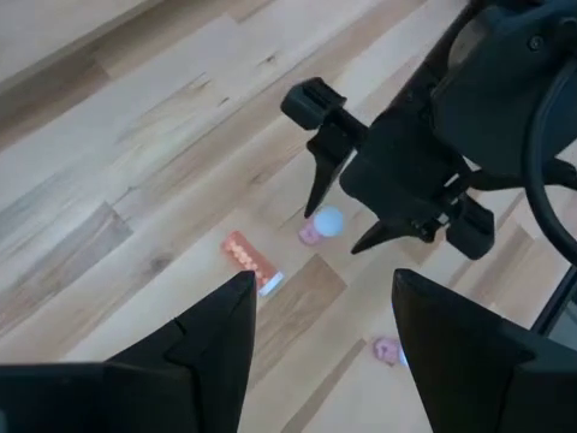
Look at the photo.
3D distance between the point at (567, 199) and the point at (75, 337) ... 0.576 m
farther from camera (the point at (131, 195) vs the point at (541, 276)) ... the point at (541, 276)
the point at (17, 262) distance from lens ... 0.328 m
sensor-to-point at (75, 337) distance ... 0.325 m
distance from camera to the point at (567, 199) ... 0.493 m
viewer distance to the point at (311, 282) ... 0.386 m
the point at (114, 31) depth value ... 0.400 m
